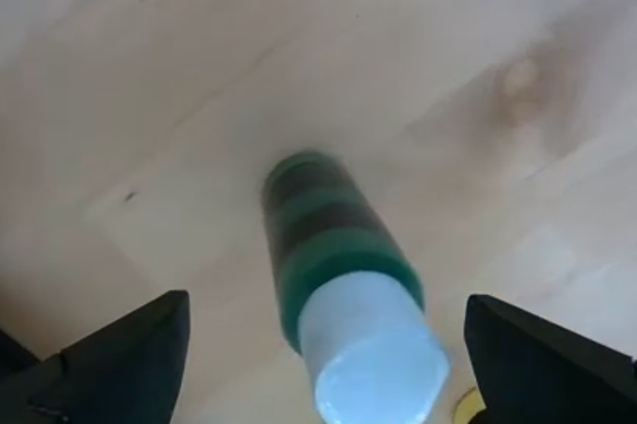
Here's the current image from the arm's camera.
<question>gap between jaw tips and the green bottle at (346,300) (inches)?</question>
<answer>0.4</answer>
